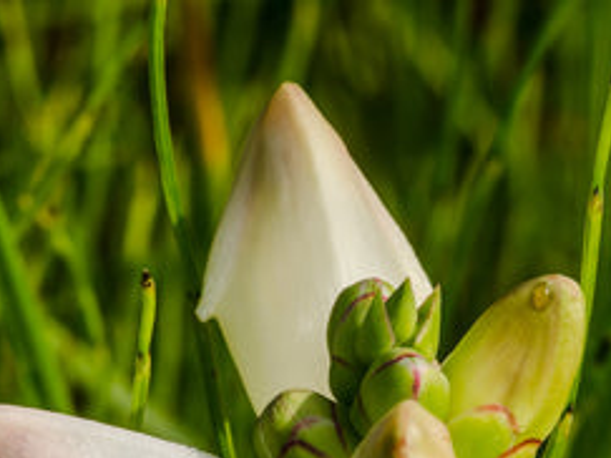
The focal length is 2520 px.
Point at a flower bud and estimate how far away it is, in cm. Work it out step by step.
Pixel: (295, 247)
Endpoints: (262, 408), (308, 96)
Size in pixels = √((308 − 262)² + (408 − 96)²) = 315 px
Actual size ≈ 2.1 cm
Distance from the camera = focal length × actual size ÷ size in pixels = 2520 × 2.1 ÷ 315 = 16.8 cm
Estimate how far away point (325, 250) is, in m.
0.165
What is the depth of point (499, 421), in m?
0.153
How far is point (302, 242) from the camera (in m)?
0.165
